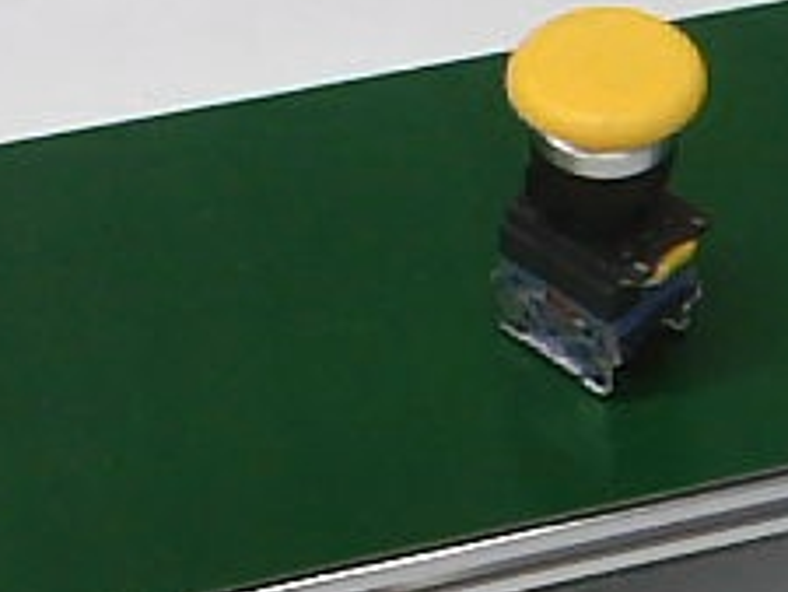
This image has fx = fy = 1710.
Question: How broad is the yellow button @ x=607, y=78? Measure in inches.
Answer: 1.4 inches

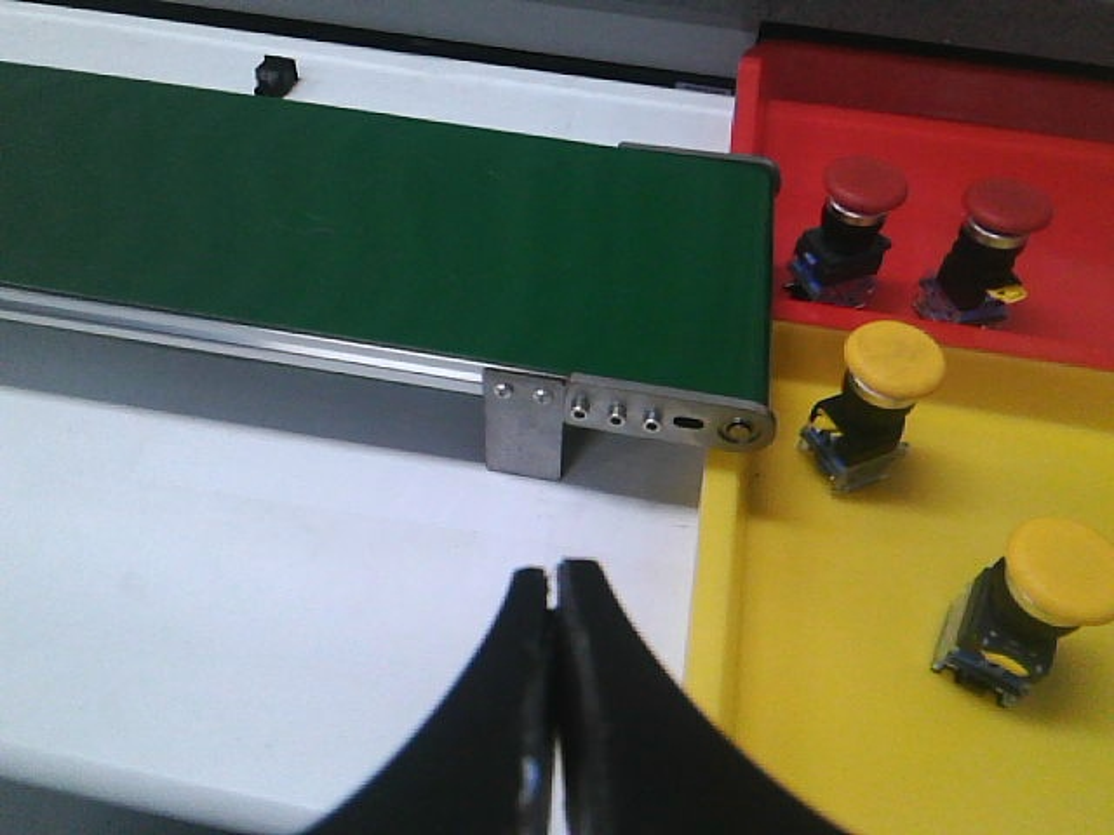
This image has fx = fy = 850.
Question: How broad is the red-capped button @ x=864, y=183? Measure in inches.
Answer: 1.4 inches

